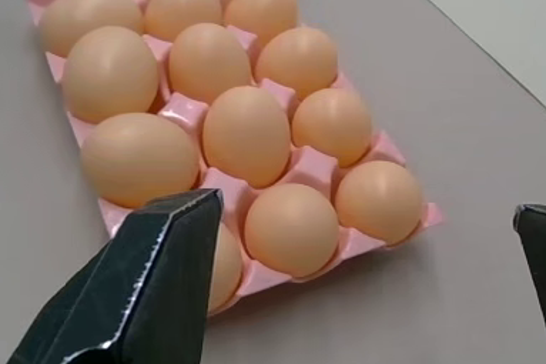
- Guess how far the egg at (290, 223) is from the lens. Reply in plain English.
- From where the picture was taken, the egg at (290, 223) is about 22.4 cm away.
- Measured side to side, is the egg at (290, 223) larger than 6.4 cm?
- No.
